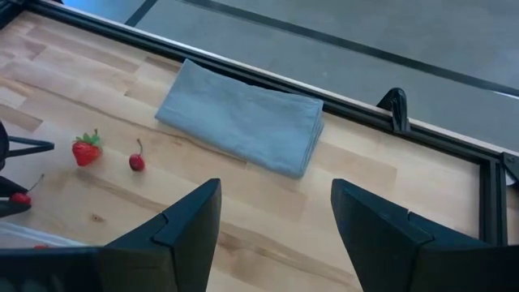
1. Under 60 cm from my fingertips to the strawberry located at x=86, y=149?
yep
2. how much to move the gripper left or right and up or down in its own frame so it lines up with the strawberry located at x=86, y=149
left 24.6 cm and down 7.7 cm
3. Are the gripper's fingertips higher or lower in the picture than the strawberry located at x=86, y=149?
lower
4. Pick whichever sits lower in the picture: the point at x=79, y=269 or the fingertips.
the point at x=79, y=269
